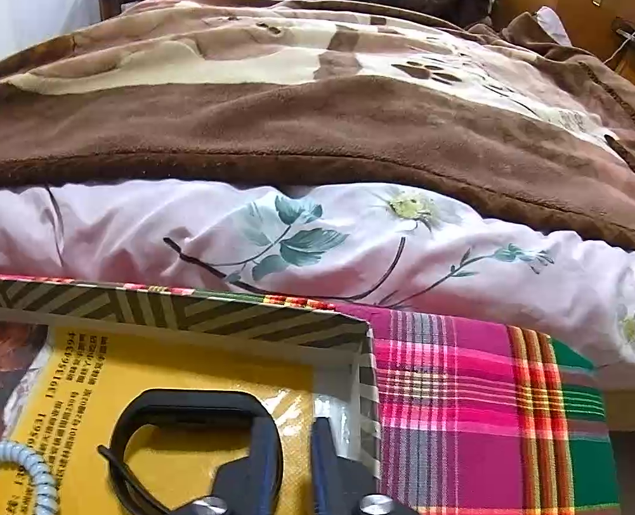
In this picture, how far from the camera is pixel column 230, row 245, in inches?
11.9 inches.

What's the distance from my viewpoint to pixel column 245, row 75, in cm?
55.7 centimetres.

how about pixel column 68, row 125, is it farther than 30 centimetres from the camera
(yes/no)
yes

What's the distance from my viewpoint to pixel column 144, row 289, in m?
Roughly 0.144 metres.

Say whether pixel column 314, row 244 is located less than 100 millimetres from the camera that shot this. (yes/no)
no

